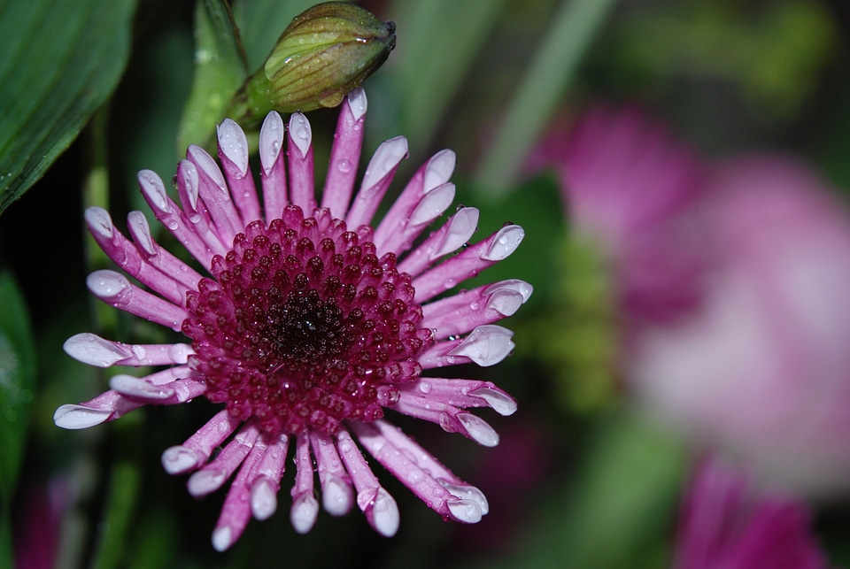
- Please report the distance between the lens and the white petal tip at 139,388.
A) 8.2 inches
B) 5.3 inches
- B
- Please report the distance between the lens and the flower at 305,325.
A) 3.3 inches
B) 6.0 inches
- B
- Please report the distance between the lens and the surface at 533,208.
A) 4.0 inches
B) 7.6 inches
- B
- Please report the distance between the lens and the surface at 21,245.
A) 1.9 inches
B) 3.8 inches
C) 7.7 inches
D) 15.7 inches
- C
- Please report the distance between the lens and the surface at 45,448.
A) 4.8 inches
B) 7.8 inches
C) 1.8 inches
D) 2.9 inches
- B
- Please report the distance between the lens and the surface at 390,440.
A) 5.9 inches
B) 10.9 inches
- A
